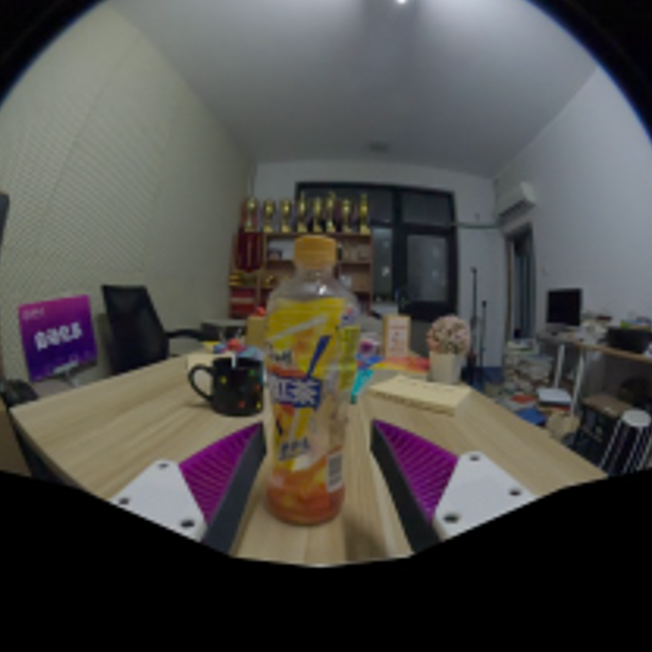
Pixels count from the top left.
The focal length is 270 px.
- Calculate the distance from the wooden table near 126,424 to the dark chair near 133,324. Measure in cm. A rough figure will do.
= 137
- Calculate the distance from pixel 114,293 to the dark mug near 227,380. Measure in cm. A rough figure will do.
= 139
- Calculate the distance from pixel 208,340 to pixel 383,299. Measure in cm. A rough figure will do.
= 264
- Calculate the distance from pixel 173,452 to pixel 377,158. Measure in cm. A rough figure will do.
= 413
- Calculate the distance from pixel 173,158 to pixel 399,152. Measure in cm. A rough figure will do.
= 286
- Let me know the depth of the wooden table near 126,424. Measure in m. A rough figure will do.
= 0.28
